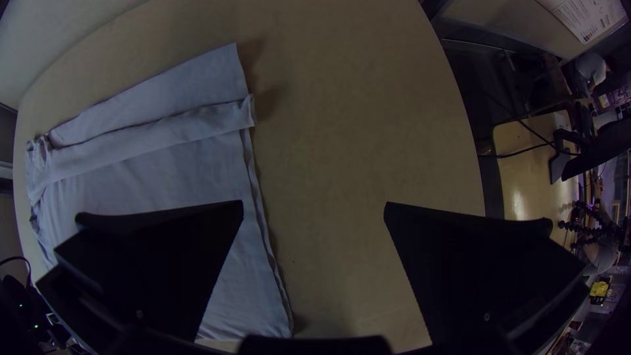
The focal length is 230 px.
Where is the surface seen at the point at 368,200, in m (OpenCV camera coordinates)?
(0.063, 0.059, 0.256)

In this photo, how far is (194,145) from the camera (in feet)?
0.803

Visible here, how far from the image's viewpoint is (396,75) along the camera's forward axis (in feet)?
0.936

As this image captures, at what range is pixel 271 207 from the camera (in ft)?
0.804

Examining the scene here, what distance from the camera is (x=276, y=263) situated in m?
0.235

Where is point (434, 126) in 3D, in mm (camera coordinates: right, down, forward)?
(166, -32, 279)

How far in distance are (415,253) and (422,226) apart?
0.045 feet

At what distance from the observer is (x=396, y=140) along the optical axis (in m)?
0.271

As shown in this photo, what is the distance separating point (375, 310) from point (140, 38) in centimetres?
54.8

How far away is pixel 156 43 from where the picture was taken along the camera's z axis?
263mm

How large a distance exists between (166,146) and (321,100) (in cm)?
20.3

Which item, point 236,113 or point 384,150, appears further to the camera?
point 384,150

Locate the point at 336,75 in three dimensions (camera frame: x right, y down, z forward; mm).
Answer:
(29, -94, 277)

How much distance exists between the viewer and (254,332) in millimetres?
216

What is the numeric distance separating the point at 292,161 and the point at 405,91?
17.7cm

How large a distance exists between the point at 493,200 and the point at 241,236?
59.2cm

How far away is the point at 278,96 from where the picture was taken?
266 mm

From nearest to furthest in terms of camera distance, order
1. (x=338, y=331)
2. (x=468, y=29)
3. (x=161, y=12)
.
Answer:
(x=338, y=331)
(x=161, y=12)
(x=468, y=29)

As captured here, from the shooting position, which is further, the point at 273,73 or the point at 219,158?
the point at 273,73

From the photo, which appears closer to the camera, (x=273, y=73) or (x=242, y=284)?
(x=242, y=284)

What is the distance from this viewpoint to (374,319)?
23.2 centimetres

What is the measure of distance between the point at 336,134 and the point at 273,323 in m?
0.254

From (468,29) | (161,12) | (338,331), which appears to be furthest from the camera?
(468,29)
